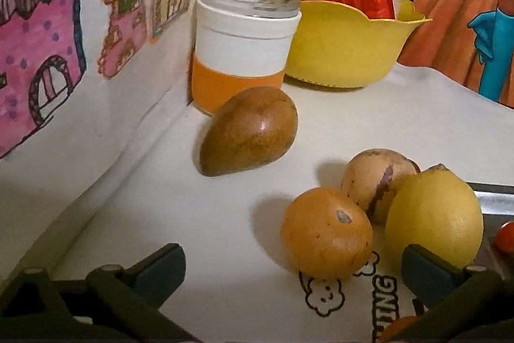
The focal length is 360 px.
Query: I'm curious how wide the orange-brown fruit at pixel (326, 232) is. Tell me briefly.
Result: About 4.7 cm.
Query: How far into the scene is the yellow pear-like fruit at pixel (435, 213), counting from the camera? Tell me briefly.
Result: Around 16.6 cm.
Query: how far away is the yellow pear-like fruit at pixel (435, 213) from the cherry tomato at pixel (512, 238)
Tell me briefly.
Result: Best guess: 9.6 cm.
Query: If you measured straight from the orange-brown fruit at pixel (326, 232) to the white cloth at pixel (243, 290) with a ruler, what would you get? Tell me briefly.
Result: It's about 5.0 cm.
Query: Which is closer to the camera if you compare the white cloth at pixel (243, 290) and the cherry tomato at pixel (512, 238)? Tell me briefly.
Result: The white cloth sits closer.
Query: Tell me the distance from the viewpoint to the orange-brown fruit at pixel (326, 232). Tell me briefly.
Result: 16.4 cm, roughly.
